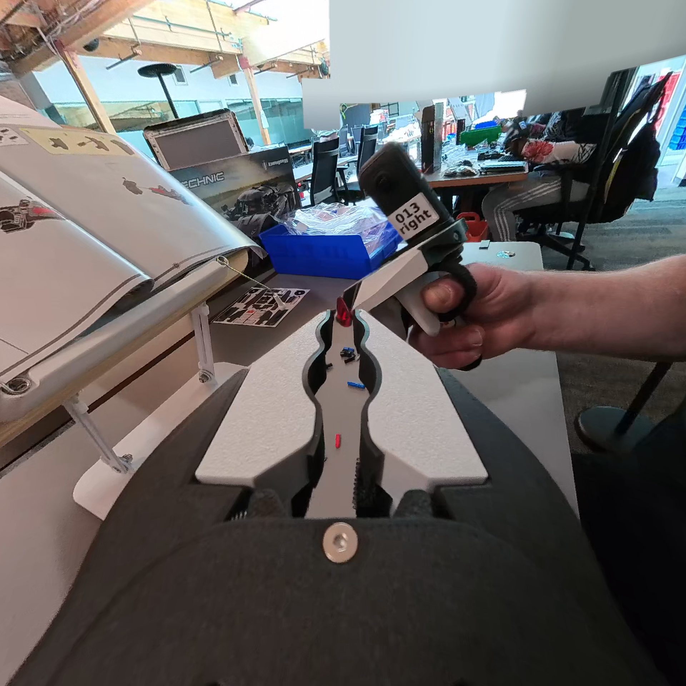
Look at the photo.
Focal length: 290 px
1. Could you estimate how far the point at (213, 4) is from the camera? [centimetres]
464 centimetres
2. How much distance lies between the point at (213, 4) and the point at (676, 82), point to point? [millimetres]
6405 millimetres
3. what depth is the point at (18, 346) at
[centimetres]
18 centimetres
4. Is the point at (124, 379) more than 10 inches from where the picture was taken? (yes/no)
yes
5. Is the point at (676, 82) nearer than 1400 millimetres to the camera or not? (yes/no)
no
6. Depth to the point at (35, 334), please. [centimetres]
18 centimetres
